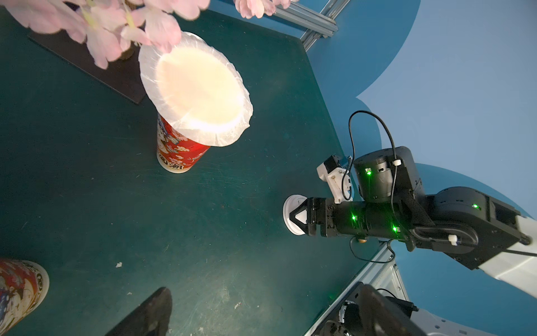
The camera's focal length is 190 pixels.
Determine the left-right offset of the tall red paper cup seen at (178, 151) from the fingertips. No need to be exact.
Probably 11cm left.
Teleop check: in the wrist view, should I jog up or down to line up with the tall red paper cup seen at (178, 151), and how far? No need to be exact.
Jog 1cm up.
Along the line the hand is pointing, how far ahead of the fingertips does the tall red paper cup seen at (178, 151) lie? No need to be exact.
Approximately 16cm.
